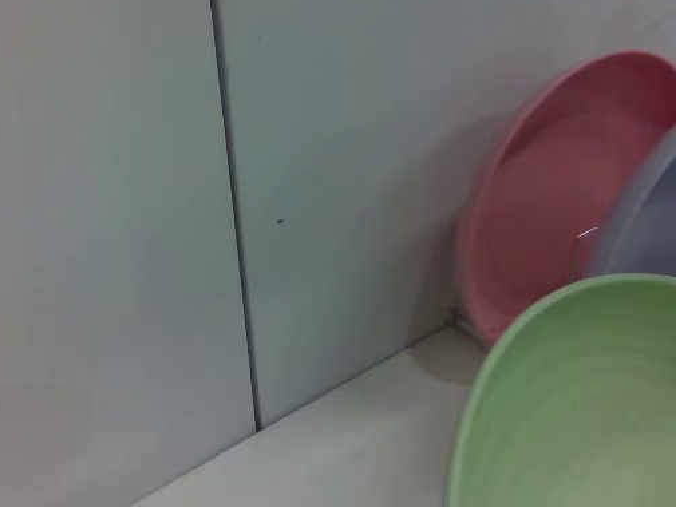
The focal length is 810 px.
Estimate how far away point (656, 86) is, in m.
0.479
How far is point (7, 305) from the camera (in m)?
0.363
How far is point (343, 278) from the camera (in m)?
0.484
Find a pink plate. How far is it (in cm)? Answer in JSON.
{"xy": [549, 182], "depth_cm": 49.3}
